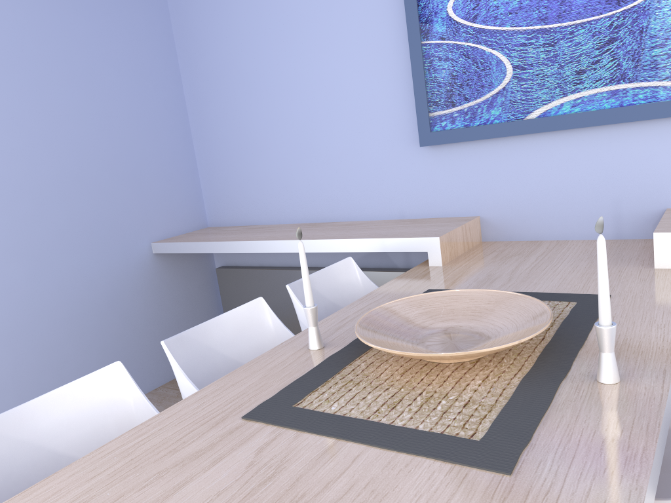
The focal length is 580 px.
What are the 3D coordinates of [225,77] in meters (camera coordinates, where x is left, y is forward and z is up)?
(0.64, 3.39, 1.01)

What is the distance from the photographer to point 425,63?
2622mm

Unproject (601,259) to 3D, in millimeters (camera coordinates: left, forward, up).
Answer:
(-529, 1157, -16)

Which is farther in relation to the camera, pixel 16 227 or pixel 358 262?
pixel 358 262

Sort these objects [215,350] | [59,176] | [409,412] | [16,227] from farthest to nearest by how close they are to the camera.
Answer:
[59,176] → [16,227] → [215,350] → [409,412]

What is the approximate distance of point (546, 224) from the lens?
256 cm

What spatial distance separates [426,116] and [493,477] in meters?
2.00

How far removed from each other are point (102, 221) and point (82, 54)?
0.88 metres

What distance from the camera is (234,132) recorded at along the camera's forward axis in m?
3.45

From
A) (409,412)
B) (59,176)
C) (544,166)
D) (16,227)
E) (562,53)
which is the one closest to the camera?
(409,412)

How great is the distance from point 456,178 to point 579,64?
72 centimetres

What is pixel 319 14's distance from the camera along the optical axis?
9.65 feet

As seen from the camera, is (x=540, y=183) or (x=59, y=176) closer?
(x=540, y=183)

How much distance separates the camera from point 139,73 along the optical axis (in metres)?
3.34

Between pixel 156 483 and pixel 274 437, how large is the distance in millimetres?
236

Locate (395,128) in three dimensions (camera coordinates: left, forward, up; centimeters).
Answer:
(-29, 286, 60)

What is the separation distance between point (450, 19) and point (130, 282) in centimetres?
217

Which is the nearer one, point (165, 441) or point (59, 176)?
point (165, 441)

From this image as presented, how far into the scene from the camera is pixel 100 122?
3129 mm

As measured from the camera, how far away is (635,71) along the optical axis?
2.17 metres

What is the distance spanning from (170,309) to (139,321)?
9.0 inches

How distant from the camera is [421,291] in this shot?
2.05 metres

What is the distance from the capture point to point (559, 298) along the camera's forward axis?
5.76ft
